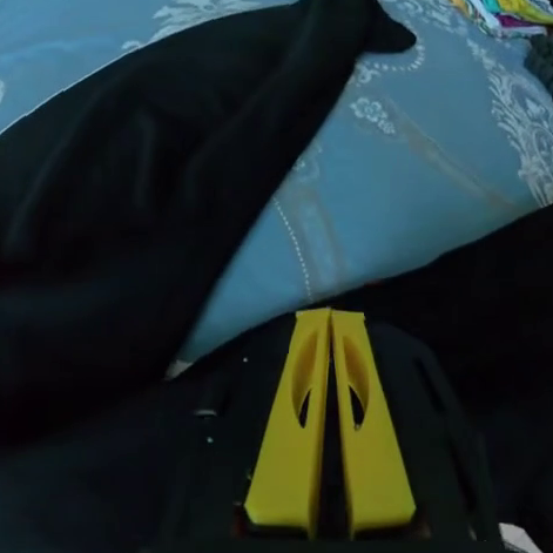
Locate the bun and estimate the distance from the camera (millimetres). I don't see any bun in this image.
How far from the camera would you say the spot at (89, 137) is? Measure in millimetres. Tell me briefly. Looks like 273 mm.
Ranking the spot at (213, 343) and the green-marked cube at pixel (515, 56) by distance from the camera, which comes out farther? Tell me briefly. I don't see any green-marked cube in this image.
